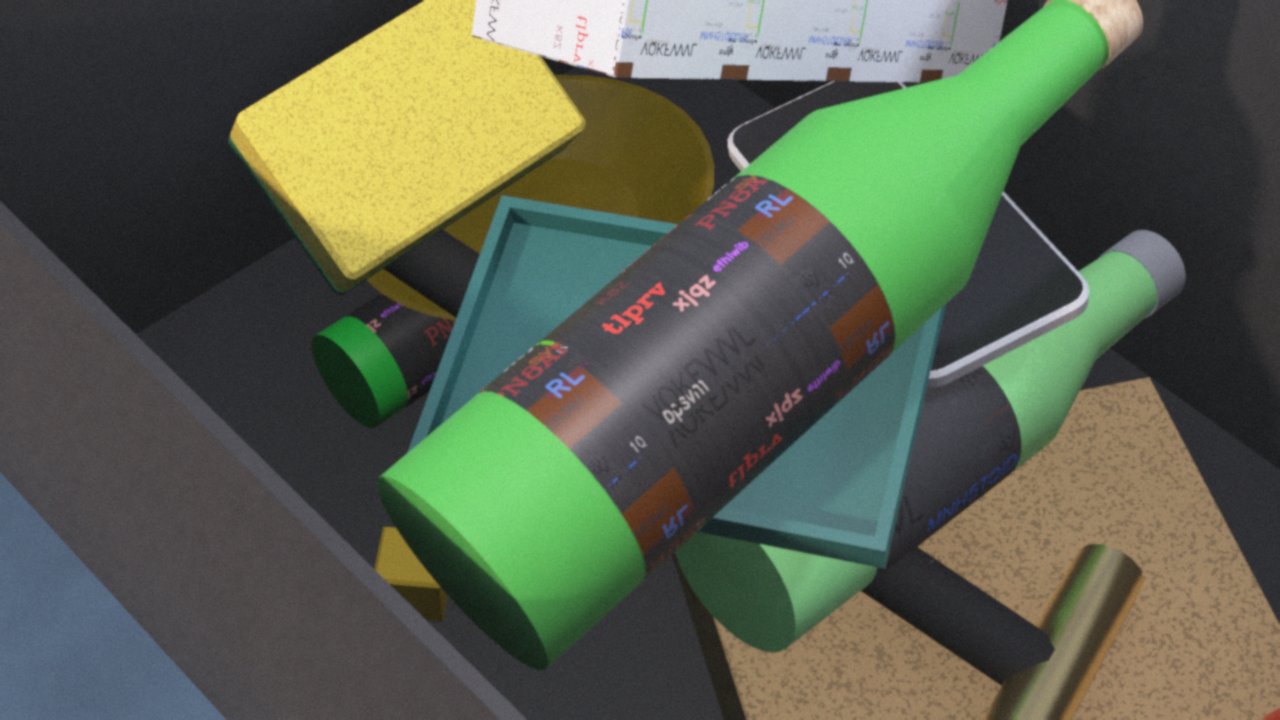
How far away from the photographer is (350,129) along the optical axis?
2.438 feet

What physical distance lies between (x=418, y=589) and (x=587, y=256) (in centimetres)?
15.6

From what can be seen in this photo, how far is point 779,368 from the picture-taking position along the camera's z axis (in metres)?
0.629

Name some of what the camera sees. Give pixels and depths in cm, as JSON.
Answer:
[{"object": "bottle", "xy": [727, 340], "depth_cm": 62.3}]

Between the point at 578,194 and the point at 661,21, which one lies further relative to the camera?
the point at 578,194

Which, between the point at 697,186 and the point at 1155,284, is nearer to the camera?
the point at 1155,284

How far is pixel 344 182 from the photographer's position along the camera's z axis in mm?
739

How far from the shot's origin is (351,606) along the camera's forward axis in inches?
23.59

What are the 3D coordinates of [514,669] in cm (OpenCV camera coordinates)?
(-4.9, 12.0, 81.4)

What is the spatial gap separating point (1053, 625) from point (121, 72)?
41.5 centimetres

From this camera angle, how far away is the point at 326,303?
0.935 metres

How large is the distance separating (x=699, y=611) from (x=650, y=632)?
0.027 metres

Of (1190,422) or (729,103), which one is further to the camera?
(729,103)

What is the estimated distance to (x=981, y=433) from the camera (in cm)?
73.1

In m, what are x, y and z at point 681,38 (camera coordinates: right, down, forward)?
(0.014, -0.105, 0.687)

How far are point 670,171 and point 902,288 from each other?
25.7cm

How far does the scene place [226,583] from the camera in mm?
692

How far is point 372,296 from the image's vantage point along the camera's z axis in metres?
0.938
